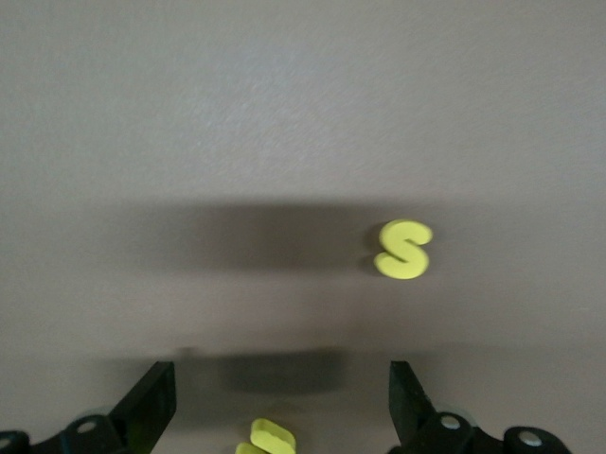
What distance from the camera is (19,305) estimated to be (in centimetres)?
15.7

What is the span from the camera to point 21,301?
6.16 inches

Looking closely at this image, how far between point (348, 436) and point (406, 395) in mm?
68

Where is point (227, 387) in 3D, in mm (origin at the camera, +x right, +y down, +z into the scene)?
(-36, 71, 167)

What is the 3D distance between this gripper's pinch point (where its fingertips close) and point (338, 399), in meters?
0.031

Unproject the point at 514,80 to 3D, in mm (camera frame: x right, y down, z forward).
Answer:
(87, -62, 151)

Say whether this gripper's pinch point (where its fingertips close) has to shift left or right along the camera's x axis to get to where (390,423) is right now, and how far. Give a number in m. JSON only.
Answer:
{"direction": "right", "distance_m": 0.050}

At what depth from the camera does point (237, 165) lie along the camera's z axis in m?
0.152

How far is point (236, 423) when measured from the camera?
0.556 feet

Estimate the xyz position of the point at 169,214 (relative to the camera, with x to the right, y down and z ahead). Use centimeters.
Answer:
(-5.7, -0.7, 15.4)

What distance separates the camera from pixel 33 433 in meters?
0.166

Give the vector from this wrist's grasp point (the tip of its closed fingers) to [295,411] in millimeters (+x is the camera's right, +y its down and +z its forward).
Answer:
(6, 22, 6)

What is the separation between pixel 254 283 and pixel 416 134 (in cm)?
9.3

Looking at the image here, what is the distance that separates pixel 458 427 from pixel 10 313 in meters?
0.180

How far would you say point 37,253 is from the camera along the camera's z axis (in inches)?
6.06

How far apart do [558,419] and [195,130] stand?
0.214 metres

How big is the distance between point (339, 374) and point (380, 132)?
109mm

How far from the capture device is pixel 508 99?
152 mm

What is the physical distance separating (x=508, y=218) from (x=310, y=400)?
0.398 feet

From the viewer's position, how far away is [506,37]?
148 mm

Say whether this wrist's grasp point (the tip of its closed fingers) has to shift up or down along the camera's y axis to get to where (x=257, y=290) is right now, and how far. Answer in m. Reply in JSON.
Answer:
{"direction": "up", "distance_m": 0.036}

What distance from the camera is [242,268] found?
0.158 m
